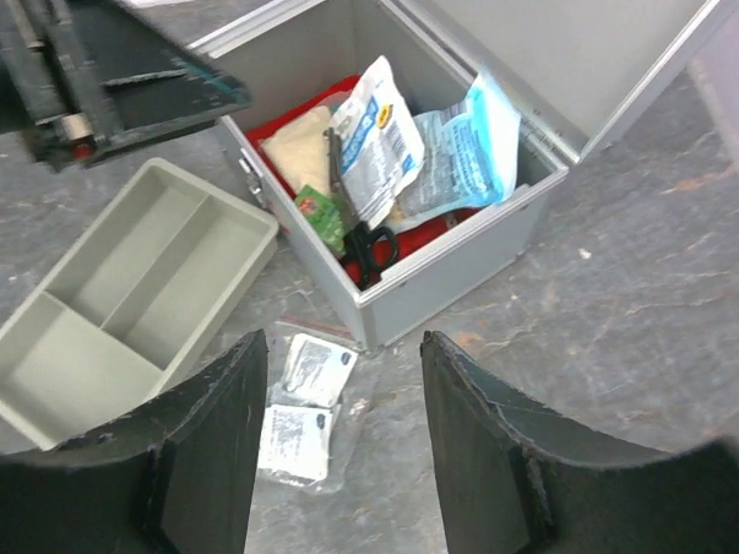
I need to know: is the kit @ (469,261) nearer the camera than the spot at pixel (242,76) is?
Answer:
Yes.
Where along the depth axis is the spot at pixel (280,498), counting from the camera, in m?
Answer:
0.372 m.
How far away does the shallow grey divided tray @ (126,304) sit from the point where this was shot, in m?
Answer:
0.420 m.
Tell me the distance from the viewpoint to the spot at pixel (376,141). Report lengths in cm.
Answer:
40.3 cm.
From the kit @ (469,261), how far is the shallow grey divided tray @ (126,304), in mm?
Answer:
272 mm.
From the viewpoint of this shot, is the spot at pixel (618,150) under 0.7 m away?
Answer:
Yes.
